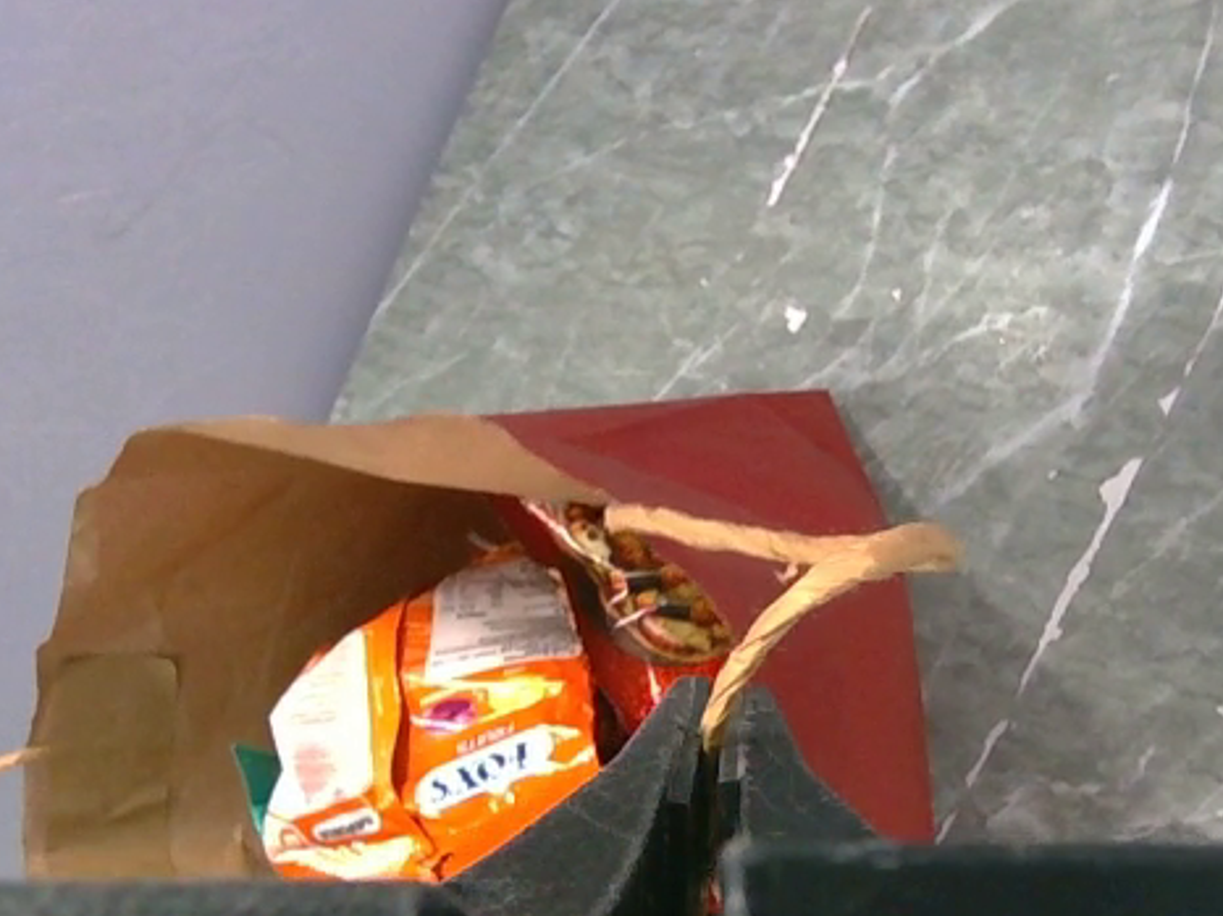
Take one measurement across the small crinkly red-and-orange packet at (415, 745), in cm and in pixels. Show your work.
Real span: about 11.8 cm
Edges: (262, 838), (581, 645)
Apparent span = sqrt((581 - 262)^2 + (838 - 645)^2) = 373 px
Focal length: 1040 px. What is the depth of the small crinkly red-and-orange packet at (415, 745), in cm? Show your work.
Depth = focal length * real span / apparent span = 1040 * 11.8 / 373 = 32.9 cm
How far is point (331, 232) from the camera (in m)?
0.666
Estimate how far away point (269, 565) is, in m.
0.369
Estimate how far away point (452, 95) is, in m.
0.685
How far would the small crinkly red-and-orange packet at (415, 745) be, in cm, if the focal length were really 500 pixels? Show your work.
Depth = focal length * real span / apparent span = 500 * 11.8 / 373 = 15.8 cm
